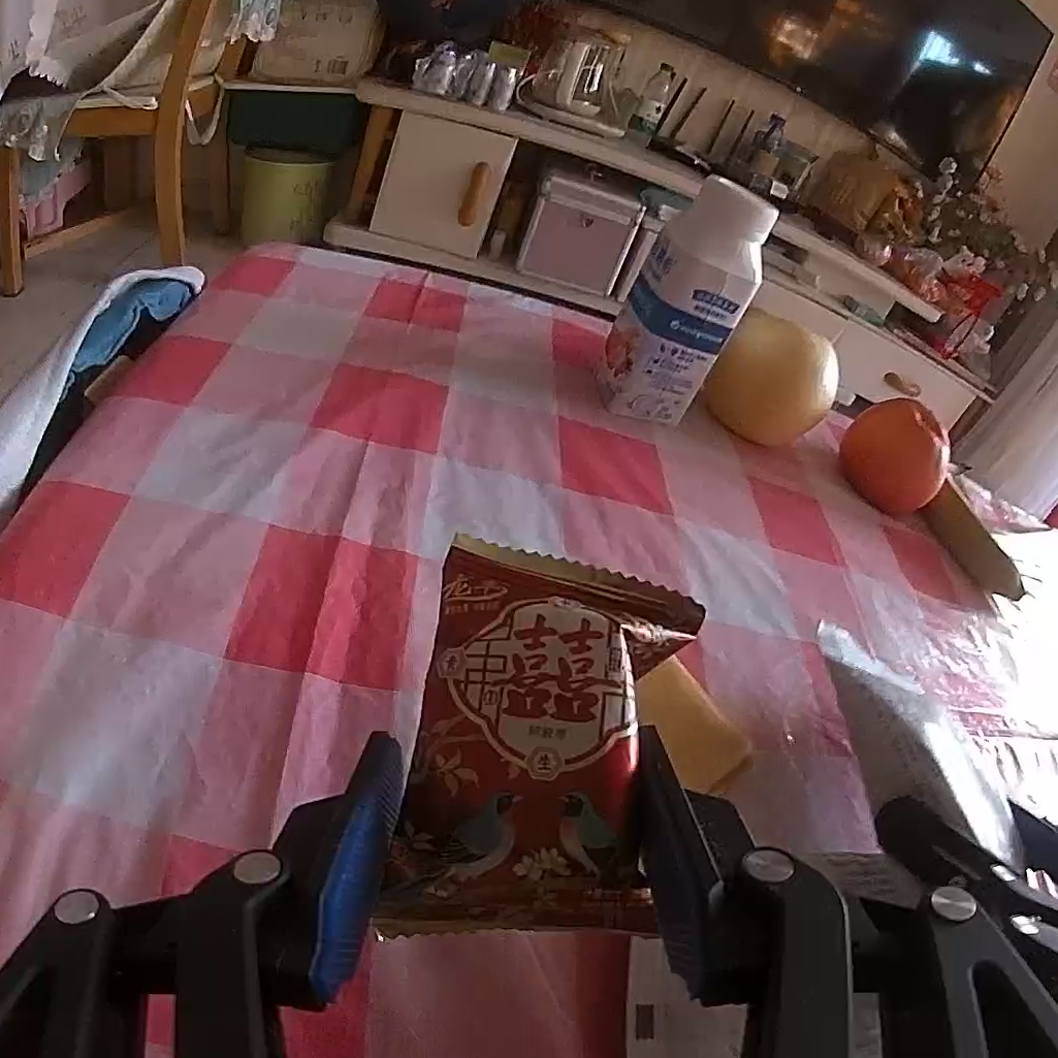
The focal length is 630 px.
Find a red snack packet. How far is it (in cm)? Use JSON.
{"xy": [514, 832], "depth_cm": 9.9}
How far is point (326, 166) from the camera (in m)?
1.10
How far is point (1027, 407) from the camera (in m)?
1.30
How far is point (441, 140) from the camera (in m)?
1.02
